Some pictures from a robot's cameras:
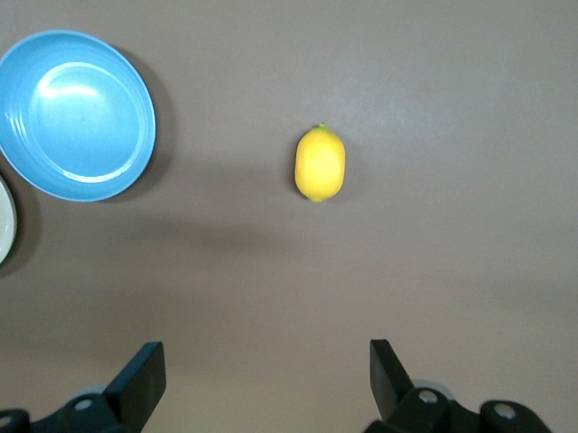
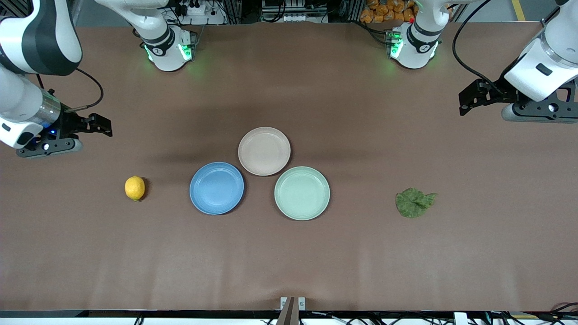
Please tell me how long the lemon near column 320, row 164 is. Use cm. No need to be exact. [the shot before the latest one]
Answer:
Somewhere around 9 cm.
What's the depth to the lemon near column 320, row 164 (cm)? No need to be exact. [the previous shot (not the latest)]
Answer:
Roughly 39 cm from the viewpoint.
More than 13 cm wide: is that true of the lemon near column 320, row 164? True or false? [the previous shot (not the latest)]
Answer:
false
